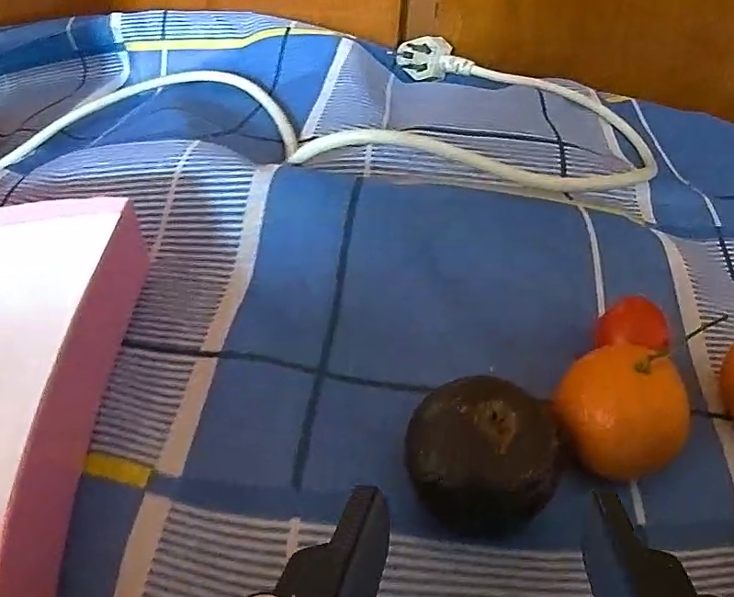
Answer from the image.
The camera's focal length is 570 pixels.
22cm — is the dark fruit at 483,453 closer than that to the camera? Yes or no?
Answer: yes
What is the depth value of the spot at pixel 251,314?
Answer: 18.8cm
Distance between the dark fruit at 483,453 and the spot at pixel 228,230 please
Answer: 13.0cm
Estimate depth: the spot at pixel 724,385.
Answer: 16.0cm
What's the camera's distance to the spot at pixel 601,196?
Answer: 24.6cm
